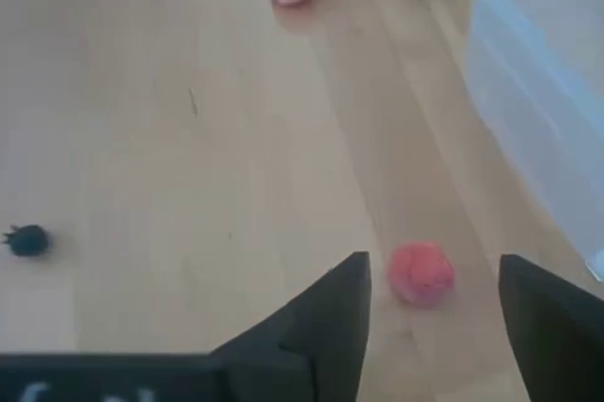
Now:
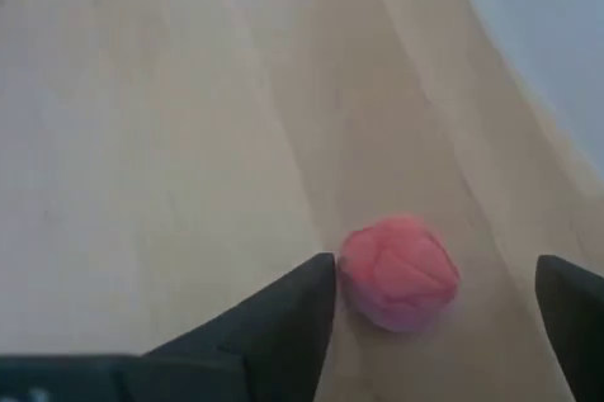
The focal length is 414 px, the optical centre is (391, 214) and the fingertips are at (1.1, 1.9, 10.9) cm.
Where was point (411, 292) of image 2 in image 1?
[431, 281]
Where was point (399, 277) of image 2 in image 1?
[423, 275]
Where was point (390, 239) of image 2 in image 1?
[418, 254]
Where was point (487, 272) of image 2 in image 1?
[478, 273]
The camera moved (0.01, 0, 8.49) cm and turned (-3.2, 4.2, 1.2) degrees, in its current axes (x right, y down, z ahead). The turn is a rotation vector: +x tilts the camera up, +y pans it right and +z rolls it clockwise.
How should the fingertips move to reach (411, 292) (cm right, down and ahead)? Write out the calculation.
Match in image 1: (431, 281)
Lens distortion: small
With the camera's turn undone = (431, 281) rotated by (3.2, -4.2, -1.2) degrees = (401, 257)
Disparity in y = 257 - 292 = -35 px
Pixels from centre = 257 - 214 = 43 px
Depth = (focal length × move down - pixels from centre × move ahead) / disparity = (414 × 0 - 43 × 8.49) / (-35) = (0 - 365.07) / (-35) = -365.07 / (-35) = 10.4 cm
Right of the camera = (x - centre x) × depth / focal length = (411 - 391) × 10.4 / 414 = 0.5 cm
Down from the camera = (y - centre y) × depth / focal length = (292 - 214) × 10.4 / 414 = 2.0 cm
From the fingertips = (right, down, depth) - fingertips = (0.5, 2.0, 10.4) - (1.1, 1.9, 10.9) = (-0.6, 0.1, -0.5) cm
Between the fingers? yes
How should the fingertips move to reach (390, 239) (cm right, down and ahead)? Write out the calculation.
Match in image 1: (418, 254)
Lens distortion: small, but there's too little parallax to triangulate reliably
Estimated depth ≈ 11.2 cm
Right of the camera = (x - centre x) × depth / focal length = (390 - 391) × 11.2 / 414 = 0.0 cm
Down from the camera = (y - centre y) × depth / focal length = (239 - 214) × 11.2 / 414 = 0.7 cm
From the fingertips = (right, down, depth) - fingertips = (0.0, 0.7, 11.2) - (1.1, 1.9, 10.9) = (-1.1, -1.2, 0.3) cm
Between the fingers? maybe
